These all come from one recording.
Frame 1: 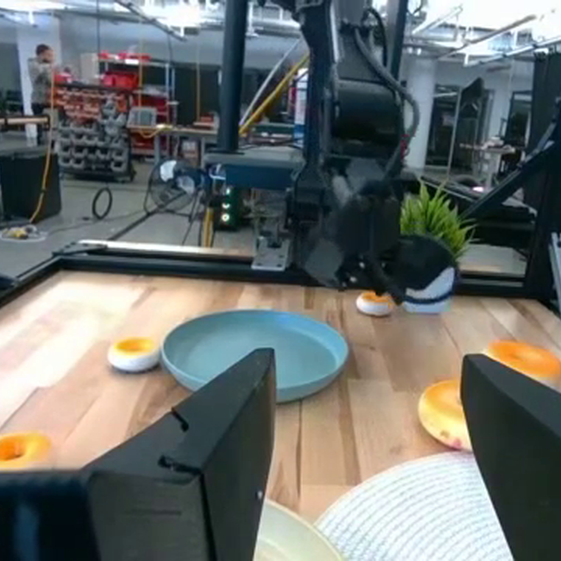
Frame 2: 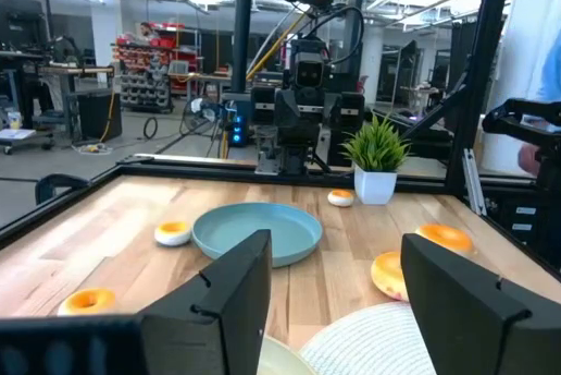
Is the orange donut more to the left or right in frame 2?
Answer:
Right.
